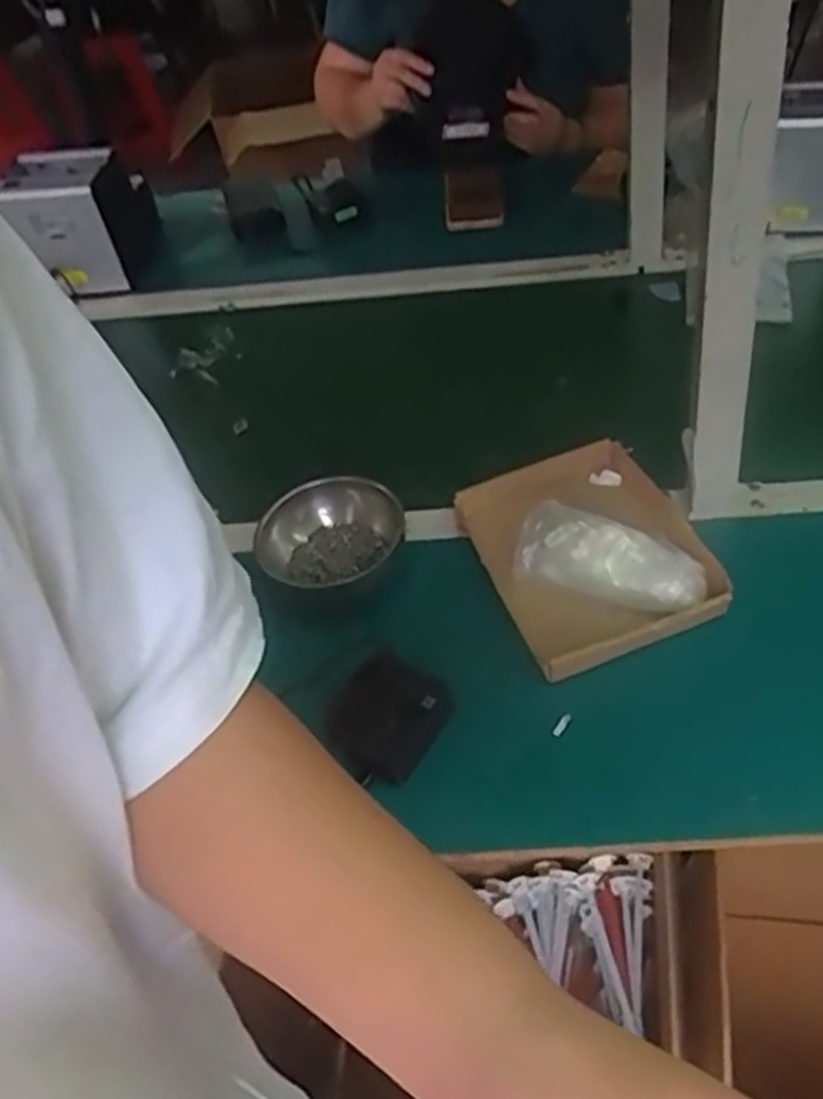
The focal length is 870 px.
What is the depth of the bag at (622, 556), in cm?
73.8
